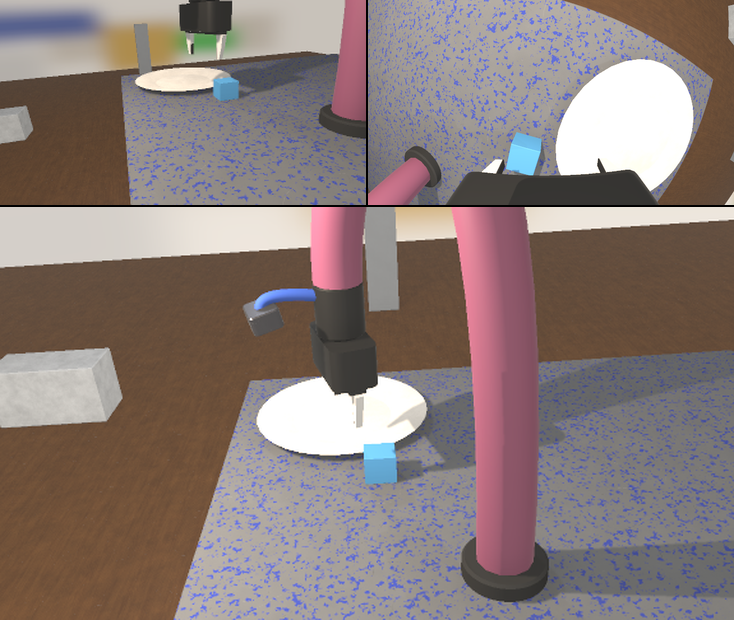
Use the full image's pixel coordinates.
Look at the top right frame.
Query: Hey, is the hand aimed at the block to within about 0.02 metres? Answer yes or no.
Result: No.
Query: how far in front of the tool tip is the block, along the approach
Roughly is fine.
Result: Approx. 0.05 metres.
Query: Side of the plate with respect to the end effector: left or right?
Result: Right.
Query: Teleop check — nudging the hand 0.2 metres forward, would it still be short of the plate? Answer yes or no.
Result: No.
